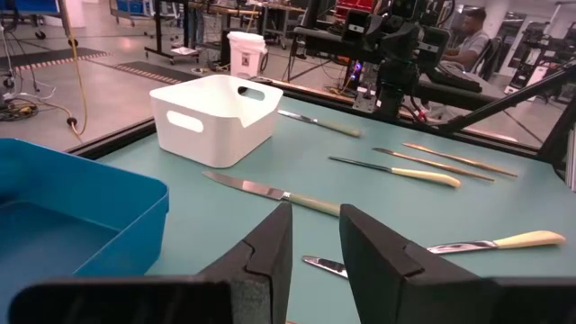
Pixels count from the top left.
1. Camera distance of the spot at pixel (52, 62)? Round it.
about 330 cm
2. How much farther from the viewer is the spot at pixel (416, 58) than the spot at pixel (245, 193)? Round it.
about 15 cm
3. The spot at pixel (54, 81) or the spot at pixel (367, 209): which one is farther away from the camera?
the spot at pixel (54, 81)
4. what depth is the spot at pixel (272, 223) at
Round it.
about 9 cm
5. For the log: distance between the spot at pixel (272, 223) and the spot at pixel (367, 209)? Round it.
about 31 cm
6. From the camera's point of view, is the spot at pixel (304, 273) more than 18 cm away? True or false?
true
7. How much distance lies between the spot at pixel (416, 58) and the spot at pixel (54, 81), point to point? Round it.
about 353 cm
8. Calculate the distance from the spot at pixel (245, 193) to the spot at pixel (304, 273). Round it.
about 13 cm
